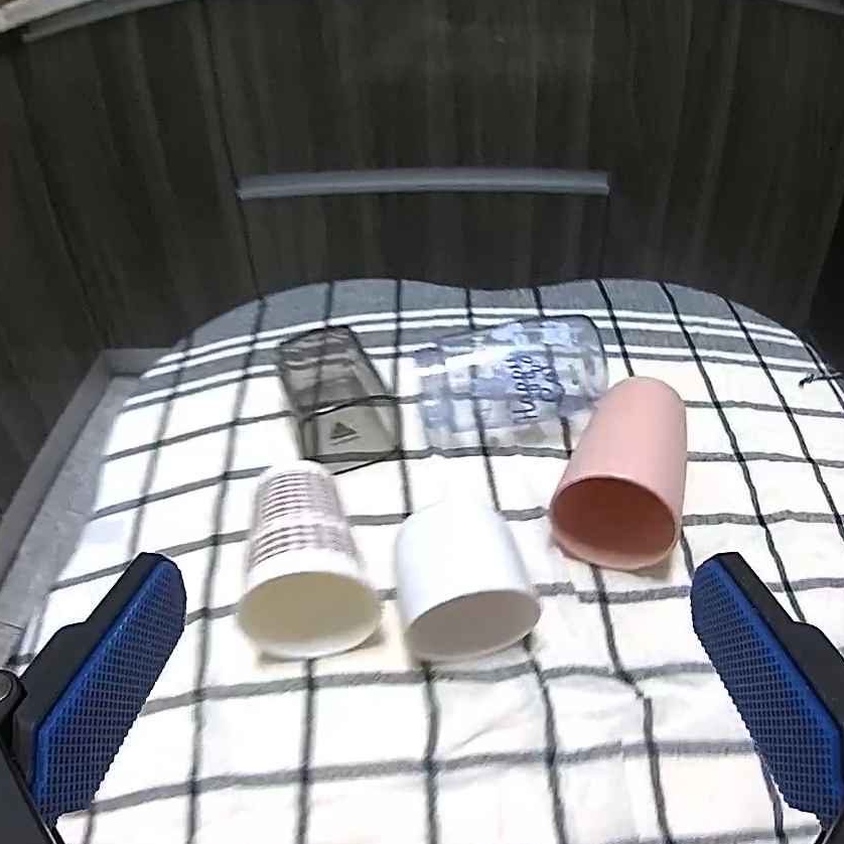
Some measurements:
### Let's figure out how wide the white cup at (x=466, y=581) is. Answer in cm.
6.3

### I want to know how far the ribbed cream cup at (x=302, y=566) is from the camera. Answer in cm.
26.9

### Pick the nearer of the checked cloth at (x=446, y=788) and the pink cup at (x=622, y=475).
checked cloth

